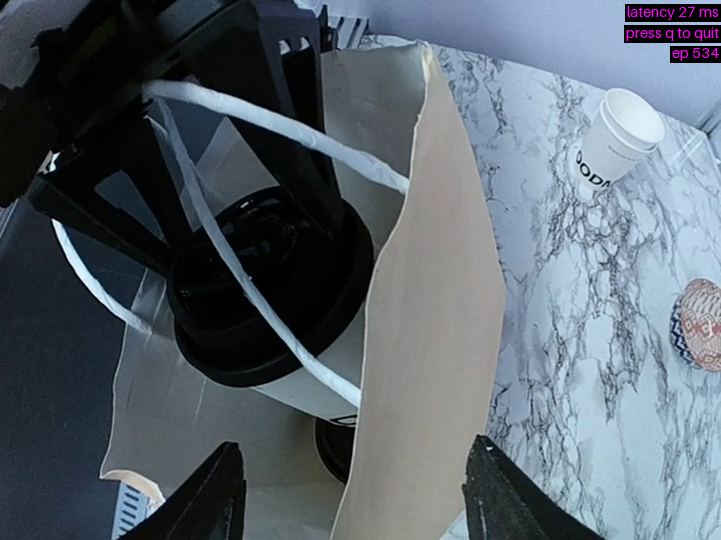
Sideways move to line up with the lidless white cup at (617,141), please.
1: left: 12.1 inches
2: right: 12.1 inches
2
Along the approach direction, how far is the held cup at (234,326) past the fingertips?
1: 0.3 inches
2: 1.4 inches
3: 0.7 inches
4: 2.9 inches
2
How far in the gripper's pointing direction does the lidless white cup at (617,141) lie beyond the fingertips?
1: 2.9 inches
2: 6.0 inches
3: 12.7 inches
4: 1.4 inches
3
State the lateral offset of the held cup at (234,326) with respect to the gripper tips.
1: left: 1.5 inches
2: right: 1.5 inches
1
